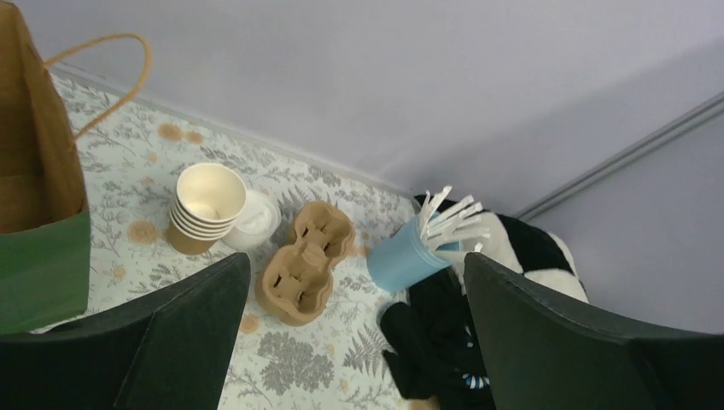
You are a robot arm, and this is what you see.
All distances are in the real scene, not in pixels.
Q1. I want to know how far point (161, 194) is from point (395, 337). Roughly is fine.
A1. 46 cm

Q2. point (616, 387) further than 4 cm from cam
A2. yes

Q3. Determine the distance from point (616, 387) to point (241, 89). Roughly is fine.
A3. 69 cm

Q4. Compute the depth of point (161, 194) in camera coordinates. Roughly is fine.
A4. 58 cm

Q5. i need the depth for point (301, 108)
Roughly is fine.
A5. 70 cm

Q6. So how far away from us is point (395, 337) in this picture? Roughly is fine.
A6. 66 cm

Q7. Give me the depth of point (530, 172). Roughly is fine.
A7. 92 cm

